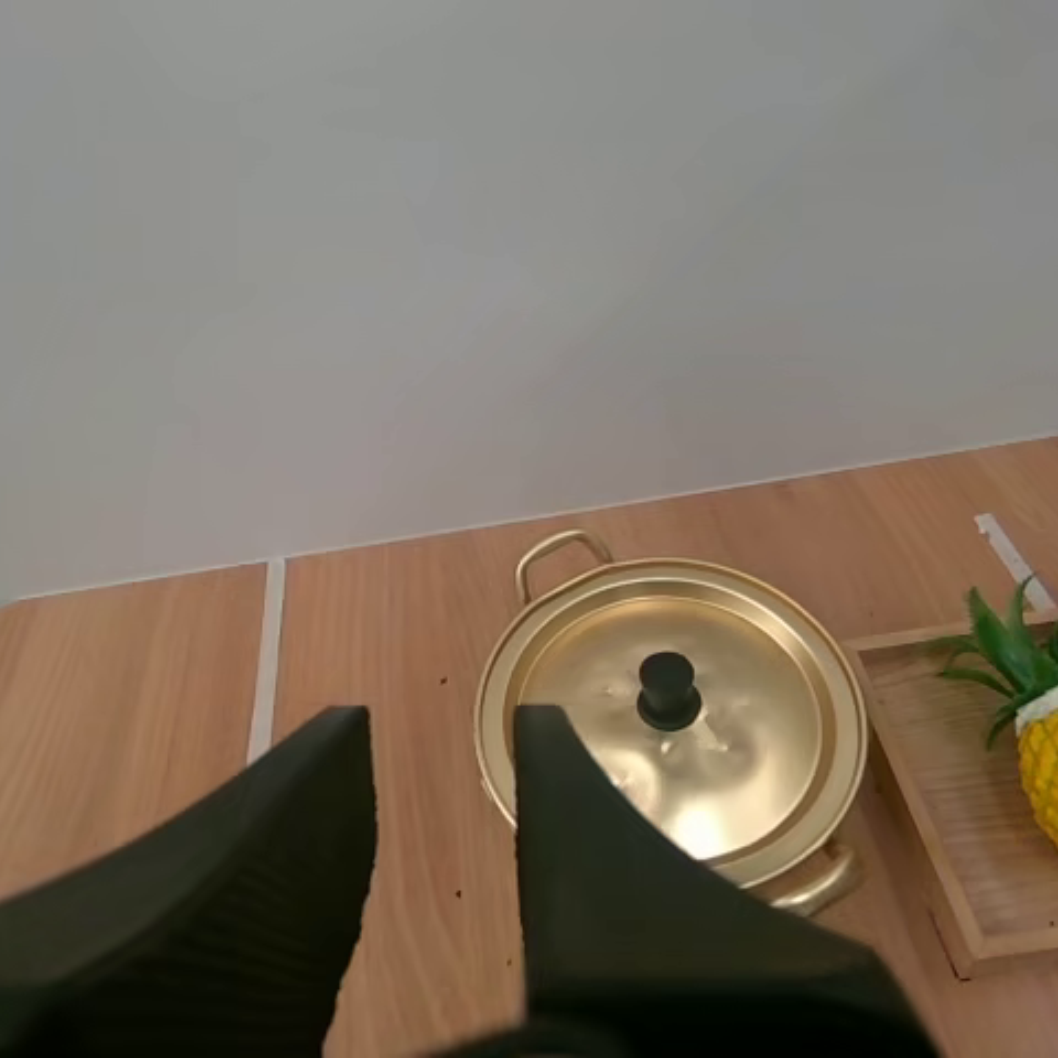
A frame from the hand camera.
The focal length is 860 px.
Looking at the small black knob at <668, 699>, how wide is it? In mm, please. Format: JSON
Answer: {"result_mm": 24}
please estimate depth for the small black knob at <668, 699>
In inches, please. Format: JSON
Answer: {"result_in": 14.0}
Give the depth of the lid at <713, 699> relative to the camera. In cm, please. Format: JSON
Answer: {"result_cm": 37.4}
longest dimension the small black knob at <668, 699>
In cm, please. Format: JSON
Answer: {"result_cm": 3.4}
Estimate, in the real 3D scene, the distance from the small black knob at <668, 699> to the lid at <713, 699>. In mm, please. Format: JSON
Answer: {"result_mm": 30}
